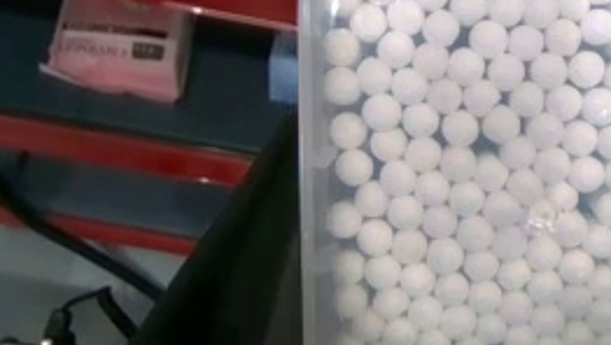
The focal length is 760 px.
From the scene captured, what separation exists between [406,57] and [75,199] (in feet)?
3.939

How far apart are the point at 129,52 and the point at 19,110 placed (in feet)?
0.373

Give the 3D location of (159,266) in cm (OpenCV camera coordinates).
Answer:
(-23.1, 15.4, 132.6)

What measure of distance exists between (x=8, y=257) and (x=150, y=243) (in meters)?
0.266

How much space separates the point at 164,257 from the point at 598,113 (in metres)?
1.262

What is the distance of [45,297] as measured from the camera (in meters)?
1.366

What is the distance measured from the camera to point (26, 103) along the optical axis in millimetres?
766

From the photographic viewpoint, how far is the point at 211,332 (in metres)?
0.087

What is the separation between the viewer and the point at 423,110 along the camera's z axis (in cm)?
10.3

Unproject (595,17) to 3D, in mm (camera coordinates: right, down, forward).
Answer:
(38, -20, 96)

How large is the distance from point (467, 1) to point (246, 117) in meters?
0.659

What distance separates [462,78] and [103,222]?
3.910ft

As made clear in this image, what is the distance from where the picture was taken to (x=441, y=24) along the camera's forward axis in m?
0.101

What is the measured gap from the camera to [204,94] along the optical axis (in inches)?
29.90

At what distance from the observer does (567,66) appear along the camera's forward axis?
0.098m

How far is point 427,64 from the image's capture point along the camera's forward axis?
0.335 ft

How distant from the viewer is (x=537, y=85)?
0.099m

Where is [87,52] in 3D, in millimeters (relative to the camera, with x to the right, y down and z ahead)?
(-193, -108, 747)
